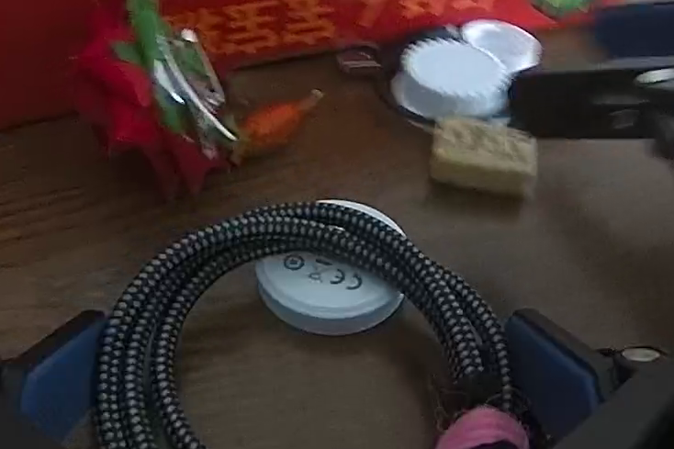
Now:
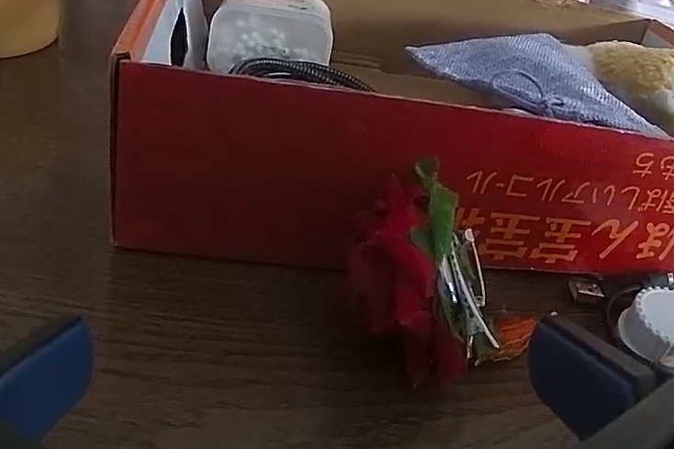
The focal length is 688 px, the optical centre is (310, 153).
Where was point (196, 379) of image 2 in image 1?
out of view
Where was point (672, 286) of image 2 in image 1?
[454, 38]
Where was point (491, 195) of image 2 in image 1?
out of view
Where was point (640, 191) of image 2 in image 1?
out of view
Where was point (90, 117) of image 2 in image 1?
out of view
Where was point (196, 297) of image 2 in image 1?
out of view
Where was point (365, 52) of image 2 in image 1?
out of view
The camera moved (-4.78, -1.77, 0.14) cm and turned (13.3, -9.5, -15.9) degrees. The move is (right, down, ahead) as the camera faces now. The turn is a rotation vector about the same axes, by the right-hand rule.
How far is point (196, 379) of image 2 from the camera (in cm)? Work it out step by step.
In image 1: out of view, so can't triangulate
Depth ≈ 18.9 cm
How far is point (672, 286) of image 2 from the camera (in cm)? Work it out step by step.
In image 1: (454, 38)
Lens distortion: too large to triangulate
Depth ≈ 25.3 cm
